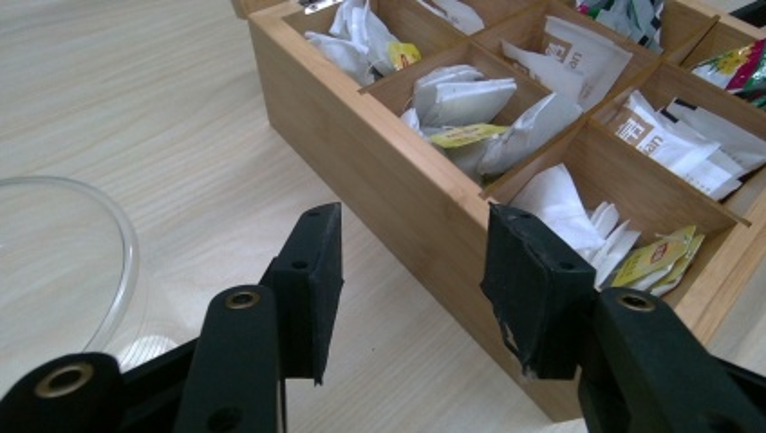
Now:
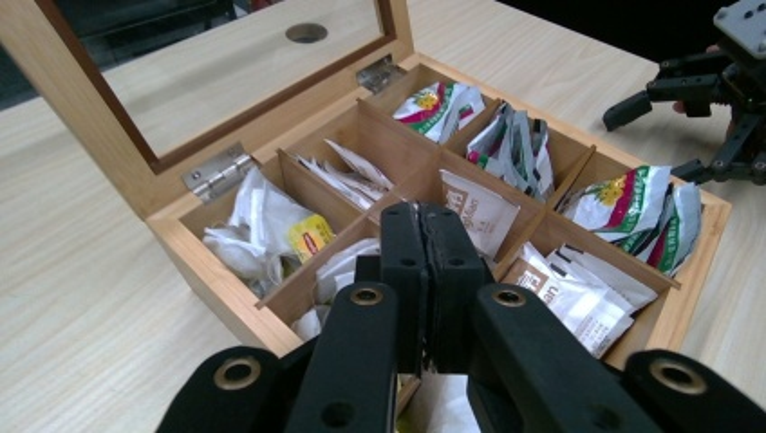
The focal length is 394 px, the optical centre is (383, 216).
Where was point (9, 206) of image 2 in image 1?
[102, 35]
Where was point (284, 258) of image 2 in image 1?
[377, 72]
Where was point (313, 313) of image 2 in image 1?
[413, 111]
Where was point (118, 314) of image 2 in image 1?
[200, 135]
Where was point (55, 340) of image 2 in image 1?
[142, 146]
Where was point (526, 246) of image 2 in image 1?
[633, 95]
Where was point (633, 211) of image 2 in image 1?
[758, 76]
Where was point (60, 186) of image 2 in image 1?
[147, 25]
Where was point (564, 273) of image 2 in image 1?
[669, 131]
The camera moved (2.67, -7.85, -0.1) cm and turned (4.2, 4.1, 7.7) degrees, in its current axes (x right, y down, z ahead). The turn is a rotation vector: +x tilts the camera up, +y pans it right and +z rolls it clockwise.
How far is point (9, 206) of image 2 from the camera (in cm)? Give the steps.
Same point in image 1: (102, 35)
Lens distortion: small
Without the rotation = (102, 35) rotated by (-4.2, -4.1, -7.7) degrees = (45, 101)
Parallax in y = 101 - 206 = -105 px
Pixels from centre = 101 - 216 = -115 px
Depth = (focal length * move down - pixels from centre * move ahead) / parallax = (394 * (-7.85) - (-115) * (-0.1)) / (-105) = (-3092.9 - 11.5) / (-105) = -3104.4 / (-105) = 29.6 cm
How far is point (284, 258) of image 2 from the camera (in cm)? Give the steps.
Same point in image 1: (377, 72)
Lens distortion: small
Without the rotation = (377, 72) rotated by (-4.2, -4.1, -7.7) degrees = (332, 107)
Parallax in y = 107 - 258 = -151 px
Pixels from centre = 107 - 216 = -109 px
Depth = (focal length * move down - pixels from centre * move ahead) / parallax = (394 * (-7.85) - (-109) * (-0.1)) / (-151) = (-3092.9 - 10.9) / (-151) = -3103.8 / (-151) = 20.6 cm
